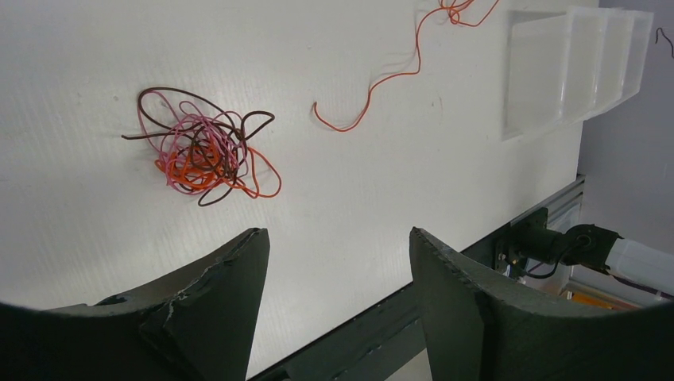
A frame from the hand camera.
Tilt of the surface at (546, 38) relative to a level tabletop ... 86 degrees
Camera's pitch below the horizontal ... 51 degrees
